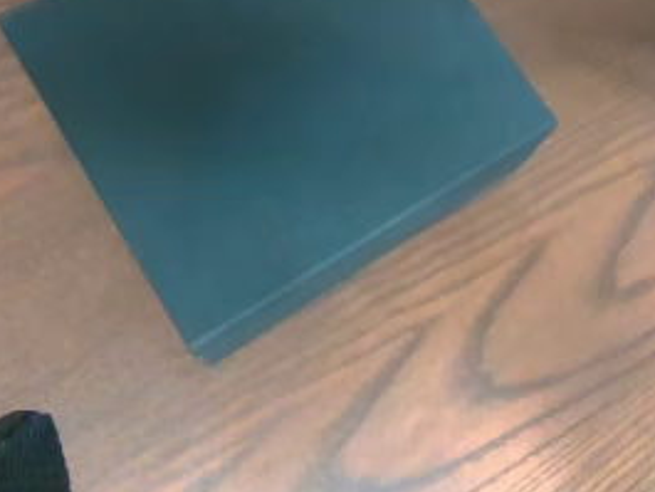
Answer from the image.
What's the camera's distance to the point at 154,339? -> 433 mm.
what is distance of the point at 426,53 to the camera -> 385 mm.
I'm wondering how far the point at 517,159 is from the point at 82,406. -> 252 mm.
